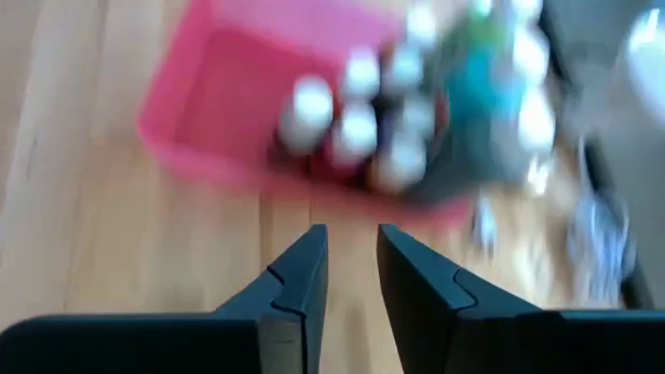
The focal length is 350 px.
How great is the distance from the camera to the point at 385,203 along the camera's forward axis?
266 millimetres

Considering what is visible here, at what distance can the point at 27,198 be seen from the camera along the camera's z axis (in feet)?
0.798

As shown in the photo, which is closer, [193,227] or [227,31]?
[193,227]

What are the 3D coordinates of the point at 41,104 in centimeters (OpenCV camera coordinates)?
(-22.6, -6.4, 26.4)

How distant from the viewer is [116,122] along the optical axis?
279mm

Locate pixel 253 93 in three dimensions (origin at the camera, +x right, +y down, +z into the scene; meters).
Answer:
(-0.075, -0.088, 0.328)

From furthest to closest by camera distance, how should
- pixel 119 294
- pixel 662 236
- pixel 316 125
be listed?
pixel 662 236 → pixel 119 294 → pixel 316 125

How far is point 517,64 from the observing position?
209mm

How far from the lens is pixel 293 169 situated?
0.282 metres

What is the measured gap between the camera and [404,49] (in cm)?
27.7

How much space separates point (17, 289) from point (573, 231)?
1.656 feet

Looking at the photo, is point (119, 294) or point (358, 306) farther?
point (358, 306)

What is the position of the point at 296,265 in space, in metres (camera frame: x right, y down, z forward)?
(-0.008, 0.017, 0.076)

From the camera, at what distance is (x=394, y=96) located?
0.269 meters

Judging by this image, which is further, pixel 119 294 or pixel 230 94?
pixel 230 94

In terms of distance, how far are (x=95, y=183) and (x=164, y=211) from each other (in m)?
0.054

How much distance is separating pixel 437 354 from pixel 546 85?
0.521 metres

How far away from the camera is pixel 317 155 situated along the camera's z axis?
25.9 cm

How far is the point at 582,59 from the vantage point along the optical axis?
52.4 centimetres

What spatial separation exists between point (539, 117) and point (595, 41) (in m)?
0.511

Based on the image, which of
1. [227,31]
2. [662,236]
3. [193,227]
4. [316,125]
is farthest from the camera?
[662,236]

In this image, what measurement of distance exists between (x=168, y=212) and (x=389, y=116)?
0.615 ft

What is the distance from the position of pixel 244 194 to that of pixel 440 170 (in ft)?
0.523
